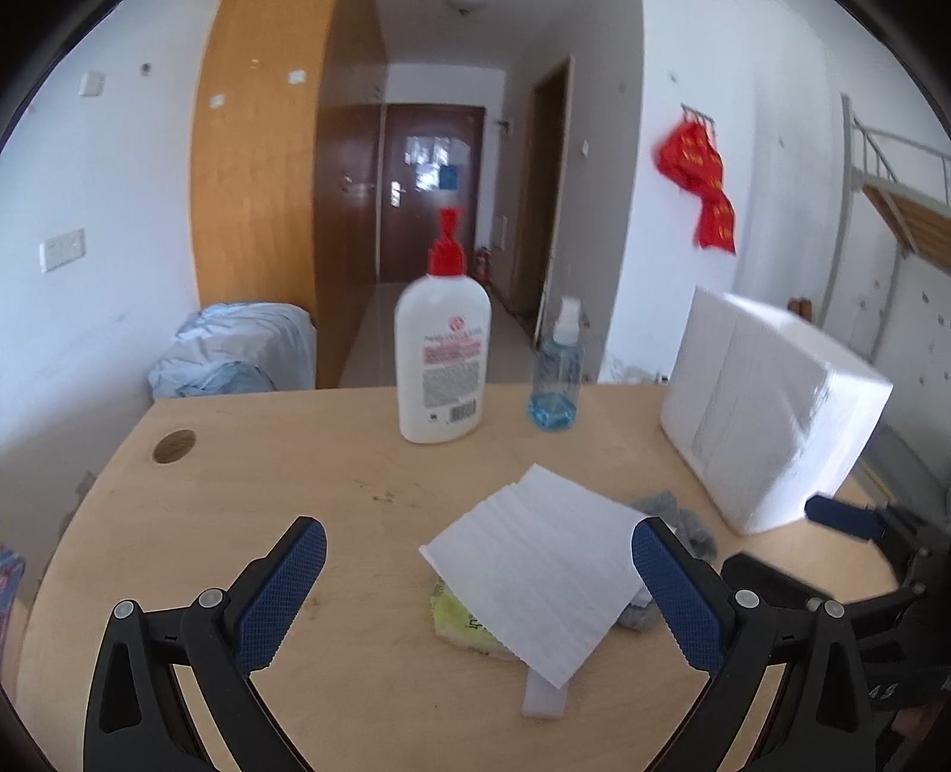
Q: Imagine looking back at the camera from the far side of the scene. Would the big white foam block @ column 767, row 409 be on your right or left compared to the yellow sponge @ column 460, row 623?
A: left
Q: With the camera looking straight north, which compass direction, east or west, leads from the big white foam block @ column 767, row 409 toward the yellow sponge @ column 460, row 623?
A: west
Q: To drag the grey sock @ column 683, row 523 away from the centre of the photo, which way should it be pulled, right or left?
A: right
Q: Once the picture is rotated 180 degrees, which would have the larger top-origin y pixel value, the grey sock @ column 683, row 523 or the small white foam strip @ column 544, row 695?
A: the grey sock
